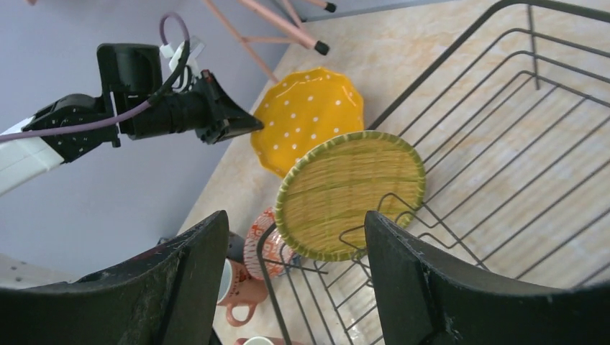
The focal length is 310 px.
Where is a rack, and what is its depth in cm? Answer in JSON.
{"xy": [513, 211], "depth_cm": 33.1}
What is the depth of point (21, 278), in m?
0.41
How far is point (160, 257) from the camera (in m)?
0.09
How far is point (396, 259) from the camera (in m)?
0.10
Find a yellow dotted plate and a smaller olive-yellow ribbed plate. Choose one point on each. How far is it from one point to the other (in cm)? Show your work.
Yellow dotted plate: at (308, 111), depth ≈ 51.9 cm
Smaller olive-yellow ribbed plate: at (365, 164), depth ≈ 34.2 cm
Offset in the image plane ≈ 11.2 cm
Depth offset = 51.9 - 34.2 = 17.7 cm
Total distance = sqrt(offset in the image plane^2 + depth offset^2) = sqrt(11.2^2 + 17.7^2) = 20.9 cm
